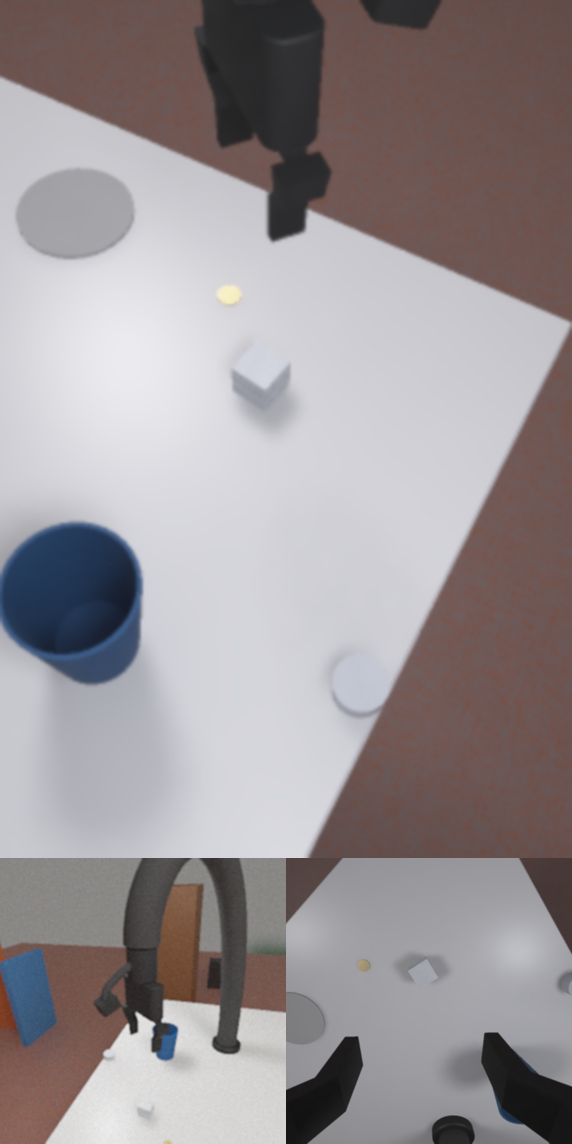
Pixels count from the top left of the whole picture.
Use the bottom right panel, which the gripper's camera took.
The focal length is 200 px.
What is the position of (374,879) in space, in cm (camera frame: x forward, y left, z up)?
(25.4, 7.3, 15.9)

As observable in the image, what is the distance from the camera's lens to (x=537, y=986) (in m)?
0.320

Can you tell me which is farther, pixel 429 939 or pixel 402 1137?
pixel 402 1137

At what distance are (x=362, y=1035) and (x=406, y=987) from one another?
0.392 feet

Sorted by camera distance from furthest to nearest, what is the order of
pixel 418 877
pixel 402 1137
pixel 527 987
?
pixel 402 1137 > pixel 527 987 > pixel 418 877

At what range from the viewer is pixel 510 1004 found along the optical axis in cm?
33.0

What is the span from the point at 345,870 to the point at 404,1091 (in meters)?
0.382

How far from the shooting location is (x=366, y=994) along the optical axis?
312 mm

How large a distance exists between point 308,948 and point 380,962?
10.8cm

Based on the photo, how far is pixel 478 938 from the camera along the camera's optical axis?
0.288 metres

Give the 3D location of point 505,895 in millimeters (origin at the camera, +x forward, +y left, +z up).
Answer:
(270, -102, 141)

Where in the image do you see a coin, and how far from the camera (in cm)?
[363,965], 29.2 cm

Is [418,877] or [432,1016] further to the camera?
[432,1016]

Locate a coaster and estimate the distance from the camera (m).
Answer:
(295, 1018), 0.317 m

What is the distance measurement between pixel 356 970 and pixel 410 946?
91 millimetres

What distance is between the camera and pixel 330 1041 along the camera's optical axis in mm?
341

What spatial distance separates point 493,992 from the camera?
0.320 metres

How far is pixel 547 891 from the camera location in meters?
0.986

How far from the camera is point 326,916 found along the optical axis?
0.266 meters
